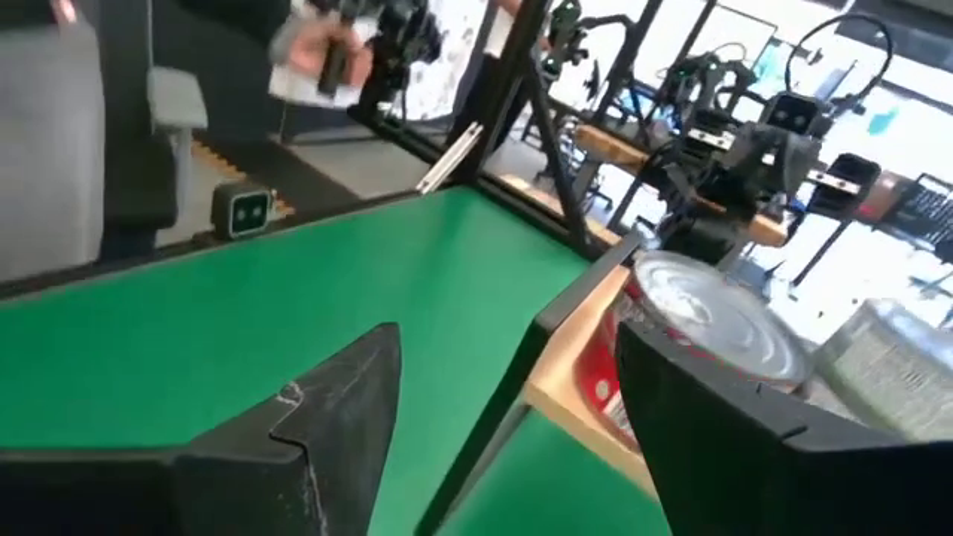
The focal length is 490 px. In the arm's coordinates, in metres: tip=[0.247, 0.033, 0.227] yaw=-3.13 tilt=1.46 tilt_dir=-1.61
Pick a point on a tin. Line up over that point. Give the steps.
Tin: pixel (700, 316)
Spot straight below the gripper: below the picture
Gap right in the picture ≈ 0.116 m
Gap up in the picture ≈ 0.111 m
Picture right, in the arm's axes = (cos(yaw), sin(yaw)) = (cos(-3.13), sin(-3.13)) = (-1.000, -0.012)
Picture up, in the arm's axes = (-sin(yaw), cos(yaw)) = (0.012, -1.000)
Move = gap right * picture right + gap up * picture up = 0.116 * (-1.000, -0.012) + 0.111 * (0.012, -1.000) = (-0.115, -0.112) m
New position = tip + move = (0.247, 0.033) + (-0.115, -0.112) = (0.132, -0.079) m
Length of the move = sqrt((-0.115)^2 + (-0.112)^2) = 0.161 m
Lined up already (within 0.02 m)? 0.161 >= 0.02, so no
